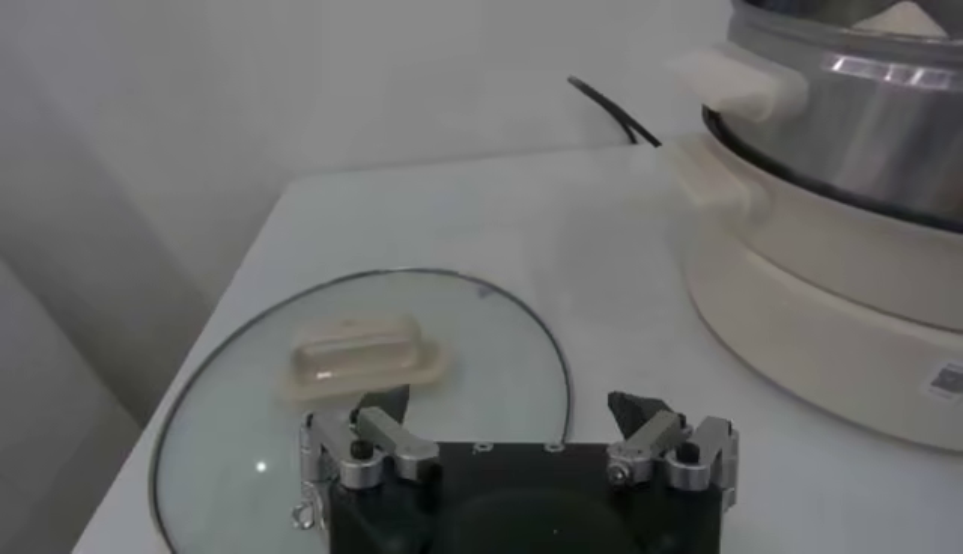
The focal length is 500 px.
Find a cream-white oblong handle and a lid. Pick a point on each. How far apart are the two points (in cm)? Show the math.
Cream-white oblong handle: pixel (747, 88), depth ≈ 24.6 cm
Lid: pixel (226, 483), depth ≈ 30.4 cm
Difference across the image ≈ 36.7 cm
Depth difference = 30.4 - 24.6 = 5.8 cm
Total distance = sqrt(difference across the image^2 + depth difference^2) = sqrt(36.7^2 + 5.8^2) = 37.2 cm
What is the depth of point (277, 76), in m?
0.572
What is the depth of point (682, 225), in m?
0.499
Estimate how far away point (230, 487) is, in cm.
30.2
